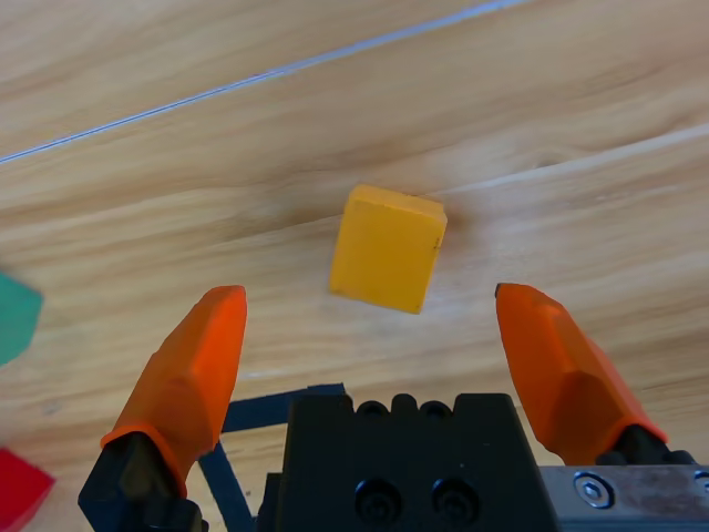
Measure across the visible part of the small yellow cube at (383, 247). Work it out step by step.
Physical span ≈ 3.8 cm
Edges: (338, 236), (436, 260)
Span in the image = √((436 − 338)² + (260 − 236)²) = 101 px
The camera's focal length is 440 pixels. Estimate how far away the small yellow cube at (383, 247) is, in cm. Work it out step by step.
Depth = focal length × physical span / span in the image = 440 × 3.8 / 101 = 16.6 cm
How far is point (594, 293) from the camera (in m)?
0.202
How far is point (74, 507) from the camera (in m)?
0.284
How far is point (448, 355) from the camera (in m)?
0.220
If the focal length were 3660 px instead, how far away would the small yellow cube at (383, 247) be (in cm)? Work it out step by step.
Depth = focal length × physical span / span in the image = 3660 × 3.8 / 101 = 137.7 cm
